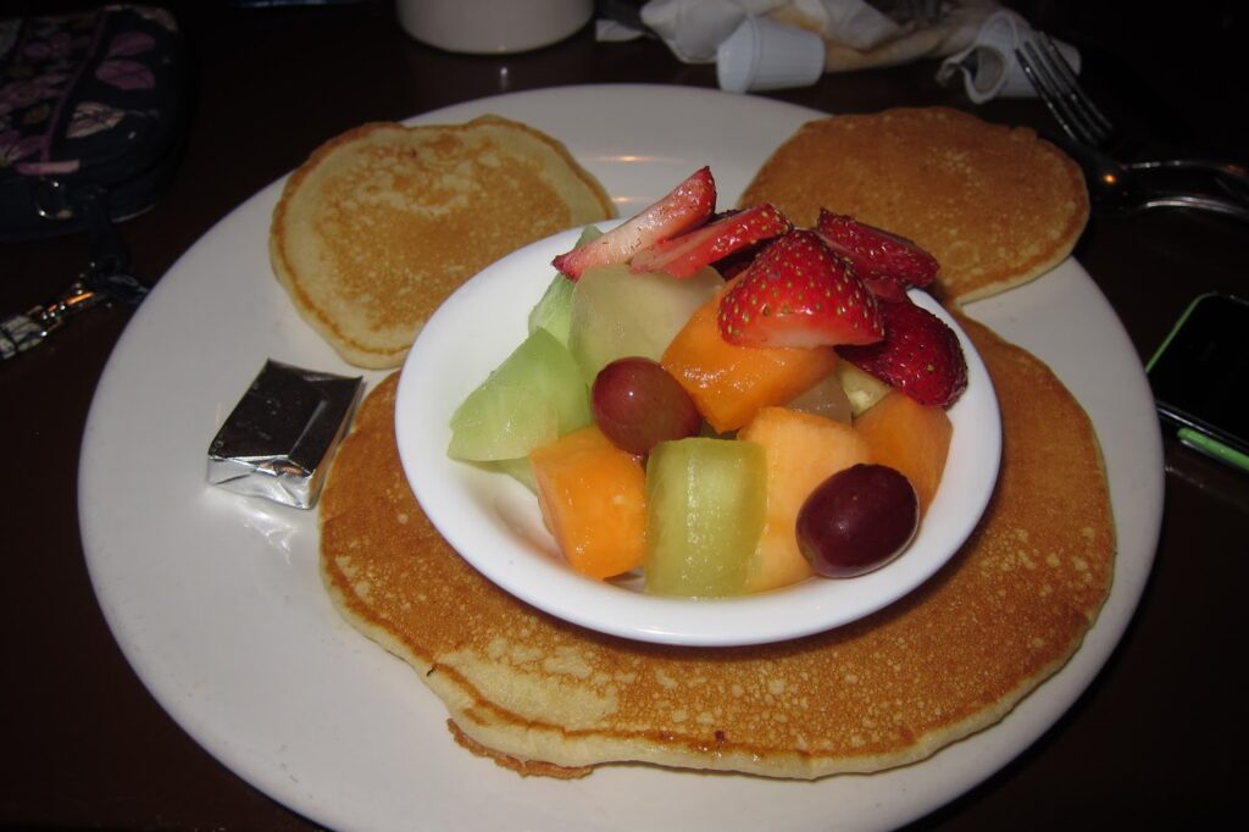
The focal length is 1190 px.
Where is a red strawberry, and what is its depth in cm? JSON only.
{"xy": [798, 299], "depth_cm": 25.4}
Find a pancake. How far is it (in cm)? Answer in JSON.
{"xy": [745, 688], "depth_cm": 27.8}
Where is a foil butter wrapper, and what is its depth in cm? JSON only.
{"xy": [283, 433], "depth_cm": 32.4}
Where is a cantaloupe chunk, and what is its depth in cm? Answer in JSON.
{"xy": [793, 483], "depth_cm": 25.5}
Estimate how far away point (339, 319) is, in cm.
36.5
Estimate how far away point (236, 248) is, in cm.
39.1
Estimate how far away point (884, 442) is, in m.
0.270
